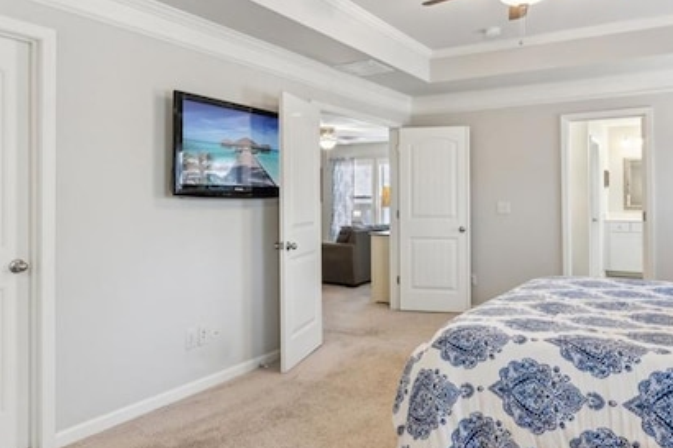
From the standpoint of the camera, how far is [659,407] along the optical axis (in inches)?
64.1

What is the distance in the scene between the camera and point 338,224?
1038 centimetres

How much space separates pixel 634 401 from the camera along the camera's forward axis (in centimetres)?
167

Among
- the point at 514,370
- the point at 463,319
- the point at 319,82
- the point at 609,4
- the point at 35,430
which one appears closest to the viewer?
the point at 514,370

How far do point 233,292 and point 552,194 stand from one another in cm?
312

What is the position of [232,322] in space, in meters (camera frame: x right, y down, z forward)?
(-0.68, 0.66, 3.68)

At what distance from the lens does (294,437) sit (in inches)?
107

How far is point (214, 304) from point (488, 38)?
301cm

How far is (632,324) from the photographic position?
2.11m

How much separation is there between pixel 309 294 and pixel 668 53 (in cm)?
331

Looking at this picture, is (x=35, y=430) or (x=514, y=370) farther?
(x=35, y=430)

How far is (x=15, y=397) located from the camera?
8.82 ft

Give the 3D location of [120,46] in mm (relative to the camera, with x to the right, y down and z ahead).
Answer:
(-1152, -962, 2974)

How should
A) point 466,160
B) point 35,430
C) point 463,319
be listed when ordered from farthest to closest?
point 466,160
point 35,430
point 463,319

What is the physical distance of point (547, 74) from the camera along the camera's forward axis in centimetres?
448

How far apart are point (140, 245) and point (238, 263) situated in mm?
767

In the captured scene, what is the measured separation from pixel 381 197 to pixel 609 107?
5663 millimetres

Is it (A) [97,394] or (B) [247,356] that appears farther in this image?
(B) [247,356]

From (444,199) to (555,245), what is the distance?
118 cm

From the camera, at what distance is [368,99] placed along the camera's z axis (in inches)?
196

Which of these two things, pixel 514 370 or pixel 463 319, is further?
pixel 463 319

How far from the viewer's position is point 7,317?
105 inches

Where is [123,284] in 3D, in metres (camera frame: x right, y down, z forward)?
(-1.14, 0.33, 3.04)
